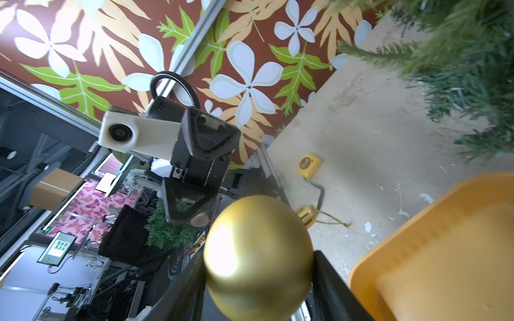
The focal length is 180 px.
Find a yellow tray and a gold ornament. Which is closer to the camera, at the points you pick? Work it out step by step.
Yellow tray: pixel (438, 272), depth ≈ 23.8 cm
Gold ornament: pixel (257, 253), depth ≈ 7.8 cm
Depths: 7.8 < 23.8
Closer to the camera: gold ornament
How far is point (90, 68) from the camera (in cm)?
52.4
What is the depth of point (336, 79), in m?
0.60
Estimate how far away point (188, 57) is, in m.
0.54
